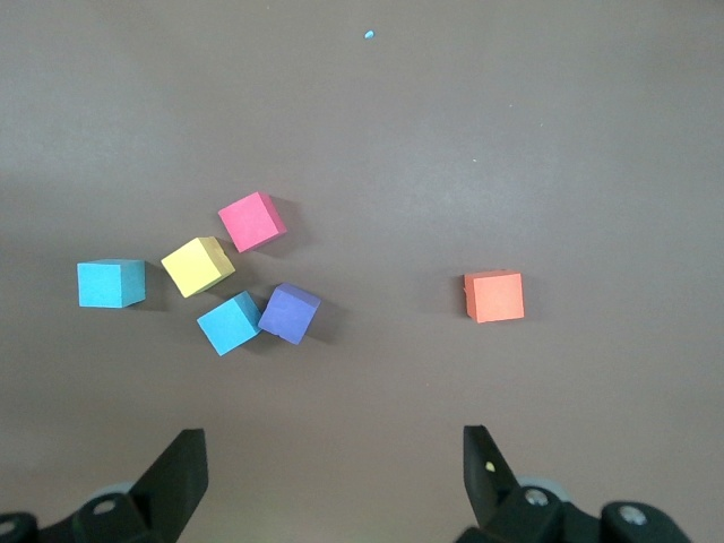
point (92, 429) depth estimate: 0.666 metres.
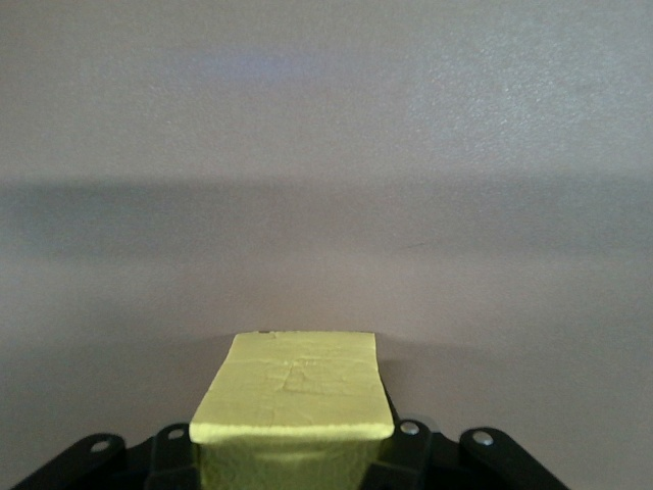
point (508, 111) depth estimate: 0.143 metres.
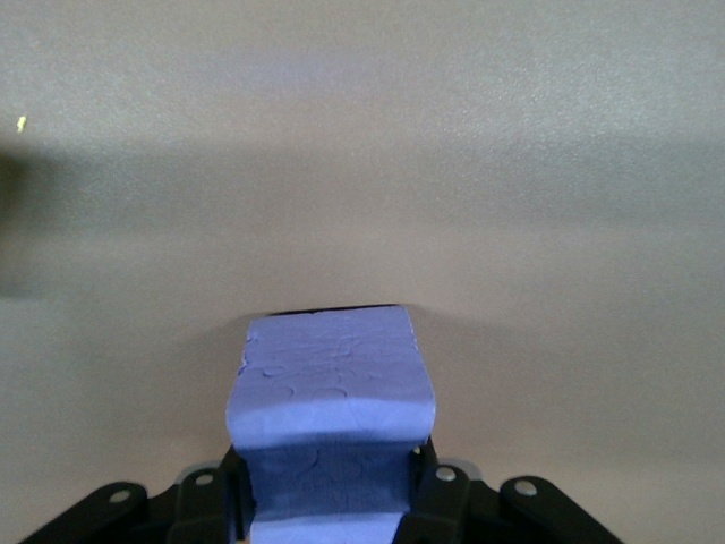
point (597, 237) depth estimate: 0.170 metres.
